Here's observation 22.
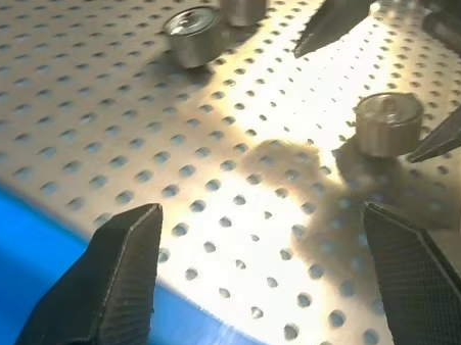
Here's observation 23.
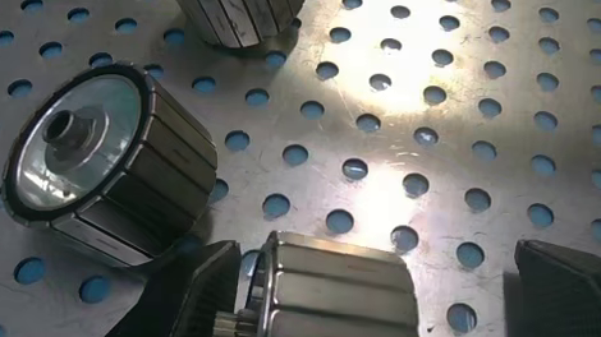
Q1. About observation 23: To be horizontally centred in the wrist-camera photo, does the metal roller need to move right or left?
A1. right

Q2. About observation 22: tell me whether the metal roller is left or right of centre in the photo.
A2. right

